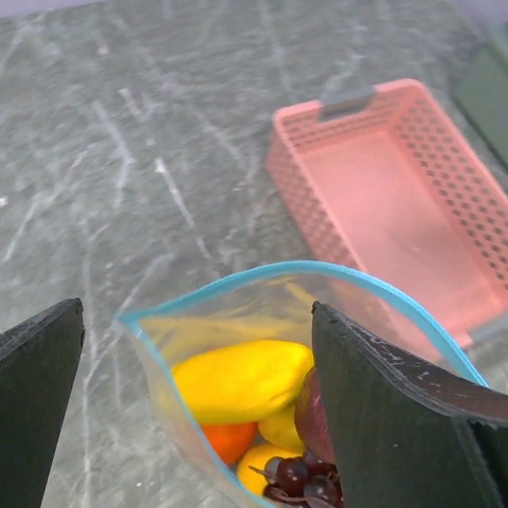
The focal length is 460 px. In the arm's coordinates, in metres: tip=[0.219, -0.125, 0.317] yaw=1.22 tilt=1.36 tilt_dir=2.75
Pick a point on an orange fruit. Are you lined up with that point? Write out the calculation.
Orange fruit: pixel (230, 438)
Spot straight below the gripper: (148, 425)
Offset right in the image ≈ 0.057 m
Offset up in the image ≈ -0.019 m
Image right, in the arm's axes = (cos(yaw), sin(yaw)) = (cos(1.22), sin(1.22)) = (0.344, 0.939)
Image up, in the arm's axes = (-sin(yaw), cos(yaw)) = (-0.939, 0.344)
Move = offset right × image right + offset up × image up = 0.057 × (0.344, 0.939) + (-0.019) × (-0.939, 0.344) = (0.037, 0.047) m
Goal = tip + move = (0.219, -0.125) + (0.037, 0.047) = (0.256, -0.078) m
Distance to move = √(0.037² + 0.047²) = 0.060 m
Lined up (within 0.02 m)? 0.060 ≥ 0.02, so no
